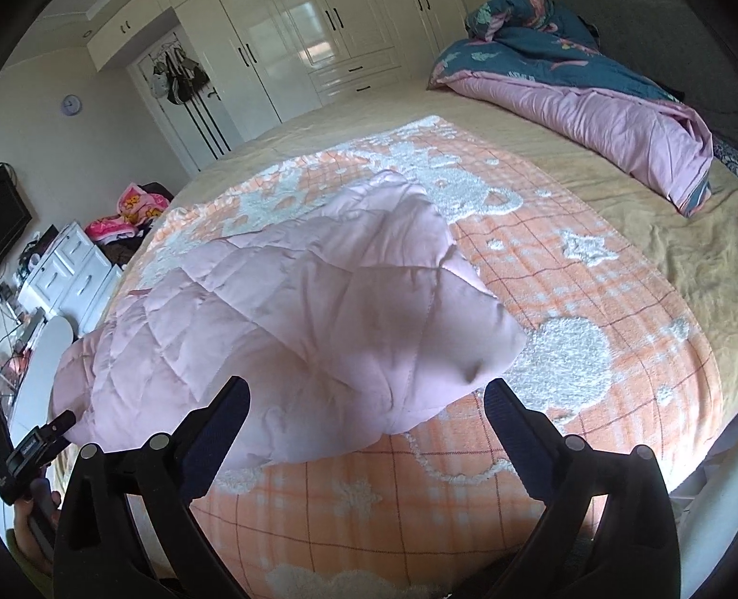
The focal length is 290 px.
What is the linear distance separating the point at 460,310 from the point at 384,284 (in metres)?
0.05

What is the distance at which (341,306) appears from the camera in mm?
188

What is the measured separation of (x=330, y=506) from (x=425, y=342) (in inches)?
6.37

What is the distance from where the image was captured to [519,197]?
339mm

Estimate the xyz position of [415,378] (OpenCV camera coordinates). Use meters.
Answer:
(0.022, 0.037, 0.134)

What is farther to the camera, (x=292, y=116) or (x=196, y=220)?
(x=292, y=116)

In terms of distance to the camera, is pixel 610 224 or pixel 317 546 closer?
pixel 317 546

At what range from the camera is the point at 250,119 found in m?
2.11

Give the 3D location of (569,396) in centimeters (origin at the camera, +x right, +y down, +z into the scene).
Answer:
(14.9, 7.2, 17.1)

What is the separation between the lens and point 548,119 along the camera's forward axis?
18.26 inches

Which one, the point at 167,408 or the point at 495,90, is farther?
the point at 495,90

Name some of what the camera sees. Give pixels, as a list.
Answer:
- white wardrobe (293,50)
- tan bedsheet (653,216)

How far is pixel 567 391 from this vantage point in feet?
0.57

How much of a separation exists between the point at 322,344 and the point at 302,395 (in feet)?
0.12

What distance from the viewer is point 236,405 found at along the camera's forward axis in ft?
0.32

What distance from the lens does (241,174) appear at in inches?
35.81

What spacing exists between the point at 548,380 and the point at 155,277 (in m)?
0.79

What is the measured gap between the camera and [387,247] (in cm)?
18.7
